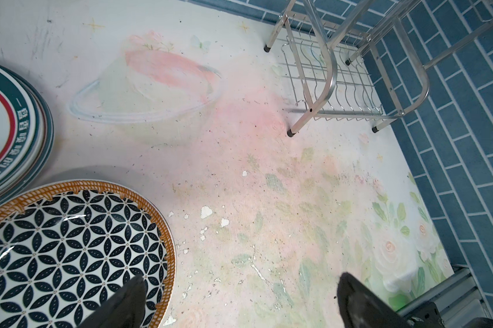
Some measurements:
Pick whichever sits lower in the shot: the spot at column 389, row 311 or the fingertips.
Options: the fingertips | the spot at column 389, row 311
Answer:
the spot at column 389, row 311
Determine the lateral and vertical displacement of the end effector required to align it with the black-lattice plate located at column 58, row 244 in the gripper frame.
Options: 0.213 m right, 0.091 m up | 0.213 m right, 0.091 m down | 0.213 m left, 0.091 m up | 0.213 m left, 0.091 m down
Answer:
0.213 m left, 0.091 m down
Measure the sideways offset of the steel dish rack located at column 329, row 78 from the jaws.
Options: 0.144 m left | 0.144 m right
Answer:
0.144 m right
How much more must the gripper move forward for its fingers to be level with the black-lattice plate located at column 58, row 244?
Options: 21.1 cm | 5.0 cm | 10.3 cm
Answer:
10.3 cm
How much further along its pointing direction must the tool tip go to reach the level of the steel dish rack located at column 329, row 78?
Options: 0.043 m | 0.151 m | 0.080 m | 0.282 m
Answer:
0.282 m
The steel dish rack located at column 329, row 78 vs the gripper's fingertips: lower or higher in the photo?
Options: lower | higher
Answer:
higher
